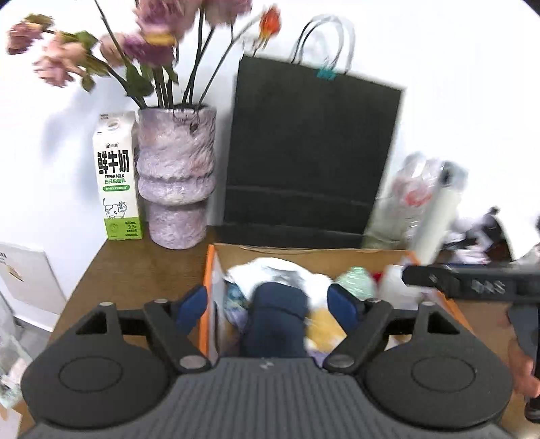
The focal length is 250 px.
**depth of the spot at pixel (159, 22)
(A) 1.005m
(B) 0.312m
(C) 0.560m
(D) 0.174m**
D

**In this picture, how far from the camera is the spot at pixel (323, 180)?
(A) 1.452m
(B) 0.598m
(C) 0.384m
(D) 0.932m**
C

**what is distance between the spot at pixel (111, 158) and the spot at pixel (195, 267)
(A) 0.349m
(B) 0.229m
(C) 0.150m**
B

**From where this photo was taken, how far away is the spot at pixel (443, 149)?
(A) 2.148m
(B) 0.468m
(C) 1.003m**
B

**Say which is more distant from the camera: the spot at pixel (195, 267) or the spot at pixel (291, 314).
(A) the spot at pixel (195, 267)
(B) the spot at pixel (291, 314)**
A

